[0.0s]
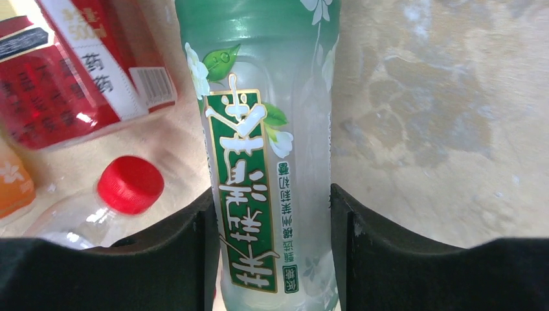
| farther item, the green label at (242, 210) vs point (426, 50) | point (426, 50) |
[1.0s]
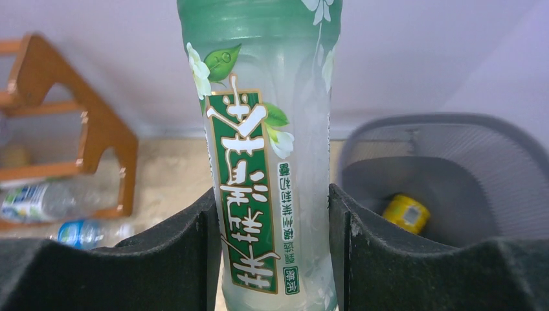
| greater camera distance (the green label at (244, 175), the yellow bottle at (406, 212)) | yellow bottle |
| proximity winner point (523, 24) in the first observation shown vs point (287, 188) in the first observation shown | point (287, 188) in the first observation shown |
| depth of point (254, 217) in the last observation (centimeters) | 10.4 |
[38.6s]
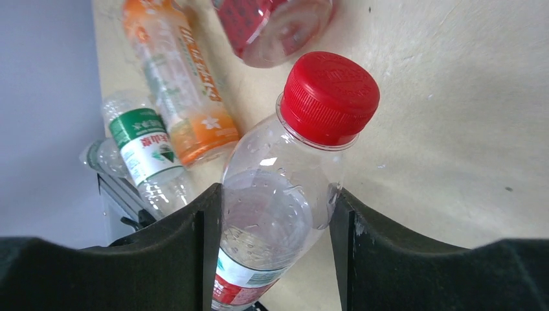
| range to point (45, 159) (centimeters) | 51.6 |
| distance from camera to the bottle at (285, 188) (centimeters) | 12.4 |
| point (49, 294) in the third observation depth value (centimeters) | 3.9 |
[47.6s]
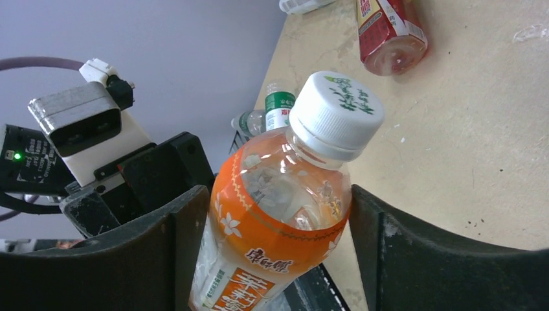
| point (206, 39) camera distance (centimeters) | 66.5 |
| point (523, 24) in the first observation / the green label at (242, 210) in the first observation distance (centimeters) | 17.6 |
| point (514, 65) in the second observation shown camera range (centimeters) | 40.7 |
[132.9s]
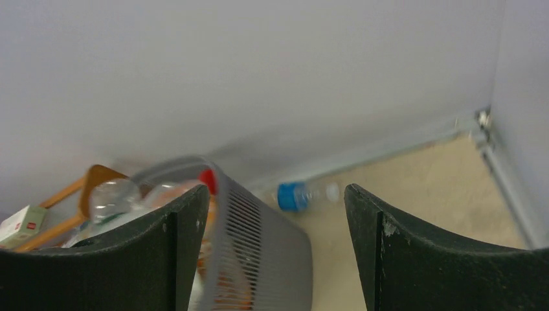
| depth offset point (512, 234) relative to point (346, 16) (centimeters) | 8.3 |
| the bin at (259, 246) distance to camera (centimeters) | 37.3 |
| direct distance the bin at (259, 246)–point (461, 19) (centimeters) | 37.9 |
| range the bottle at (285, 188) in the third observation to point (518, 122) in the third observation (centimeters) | 13.9 |
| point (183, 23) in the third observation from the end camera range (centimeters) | 27.7 |
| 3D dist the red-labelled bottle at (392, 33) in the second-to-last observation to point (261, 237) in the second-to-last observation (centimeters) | 29.3 |
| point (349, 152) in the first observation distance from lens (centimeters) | 17.7 |
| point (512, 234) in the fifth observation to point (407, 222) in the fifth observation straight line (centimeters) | 43.9 |
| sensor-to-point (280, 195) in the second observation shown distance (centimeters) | 10.1 |
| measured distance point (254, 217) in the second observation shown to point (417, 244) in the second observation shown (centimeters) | 5.5 |
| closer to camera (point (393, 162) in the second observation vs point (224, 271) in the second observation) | point (224, 271) in the second observation |
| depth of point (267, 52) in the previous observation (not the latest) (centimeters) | 73.6 |
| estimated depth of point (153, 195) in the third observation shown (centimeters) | 34.8 |
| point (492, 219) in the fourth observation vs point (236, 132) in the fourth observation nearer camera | point (492, 219) in the fourth observation |
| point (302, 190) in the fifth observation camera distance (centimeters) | 56.6 |
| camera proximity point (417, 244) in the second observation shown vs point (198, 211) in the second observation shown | point (417, 244) in the second observation shown |
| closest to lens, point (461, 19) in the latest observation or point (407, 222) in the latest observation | point (407, 222) in the latest observation |
